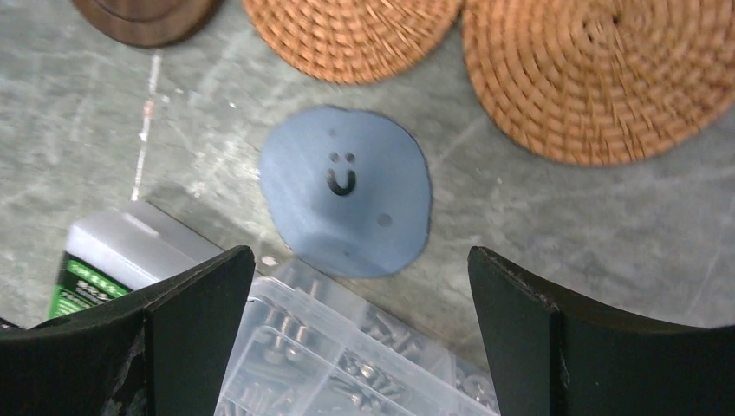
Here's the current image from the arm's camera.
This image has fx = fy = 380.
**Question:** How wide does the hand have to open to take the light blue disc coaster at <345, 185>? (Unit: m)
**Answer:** 0.085 m

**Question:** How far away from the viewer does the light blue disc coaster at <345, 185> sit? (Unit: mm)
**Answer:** 181 mm

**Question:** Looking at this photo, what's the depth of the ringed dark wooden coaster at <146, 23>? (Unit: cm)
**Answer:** 17.0 cm

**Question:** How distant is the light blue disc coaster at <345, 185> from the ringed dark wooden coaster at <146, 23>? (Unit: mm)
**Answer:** 117 mm

